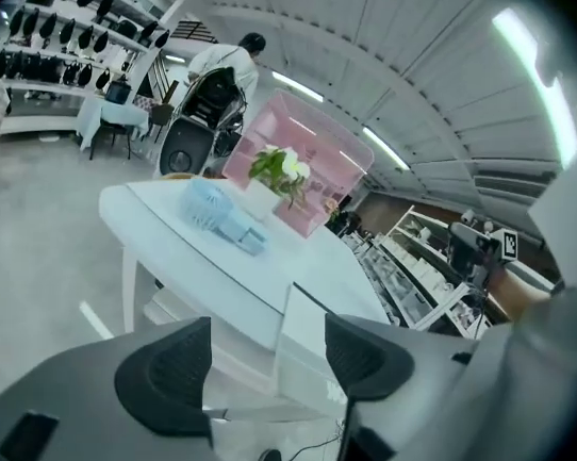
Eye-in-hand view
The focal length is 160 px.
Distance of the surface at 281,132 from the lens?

The range from the camera to the surface at 281,132 is 40.5 cm.

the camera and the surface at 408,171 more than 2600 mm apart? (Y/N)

Y

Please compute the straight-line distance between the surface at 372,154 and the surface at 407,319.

Between the surface at 372,154 and the surface at 407,319, the distance is 207.3 cm.

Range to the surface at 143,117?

From the viewpoint of this photo, the surface at 143,117 is 120.6 cm away.

